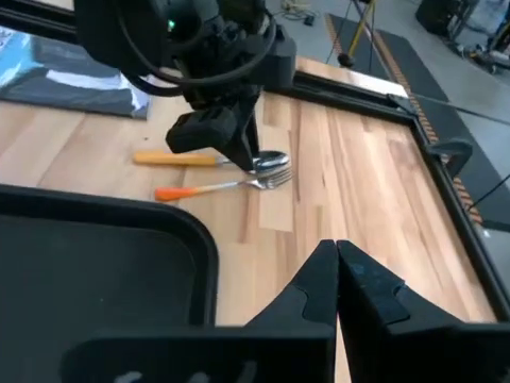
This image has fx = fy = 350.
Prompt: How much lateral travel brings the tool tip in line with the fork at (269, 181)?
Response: 5.9 centimetres to the left

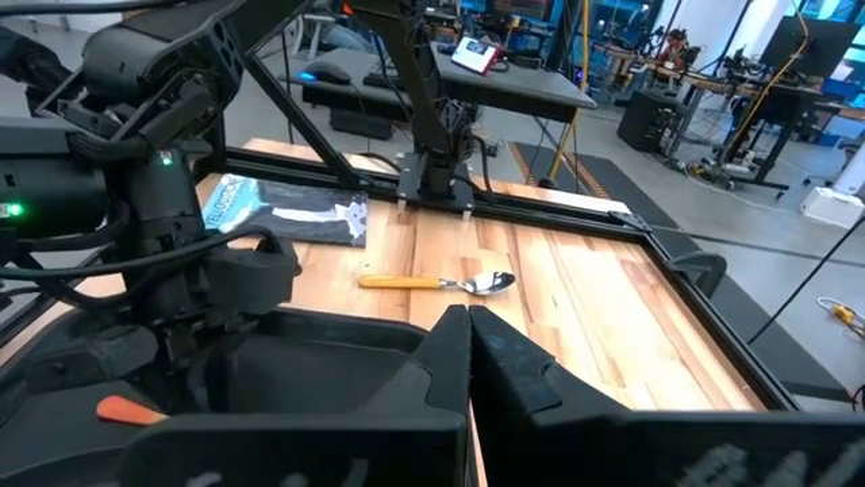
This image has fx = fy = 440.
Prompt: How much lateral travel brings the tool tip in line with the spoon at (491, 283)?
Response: 6.5 centimetres to the right

